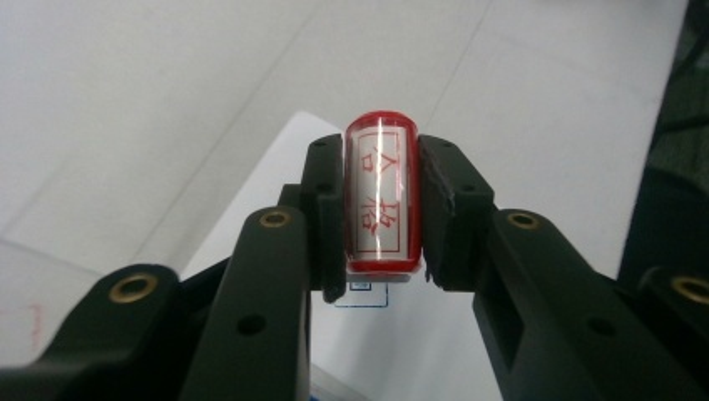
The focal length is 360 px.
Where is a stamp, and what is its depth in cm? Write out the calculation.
Position in the image: (382, 196)
Edge pixels: (380, 111), (384, 276)
Span in pixels = √((384 − 380)² + (276 − 111)²) = 165 px
Real span ≈ 4.9 cm
Depth = focal length × real span ÷ span in pixels = 360 × 4.9 ÷ 165 = 10.7 cm
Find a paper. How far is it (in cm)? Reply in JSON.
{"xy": [285, 159], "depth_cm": 18.3}
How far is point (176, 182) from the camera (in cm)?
17.9
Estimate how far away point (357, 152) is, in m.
0.108
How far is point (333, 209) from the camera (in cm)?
8.4
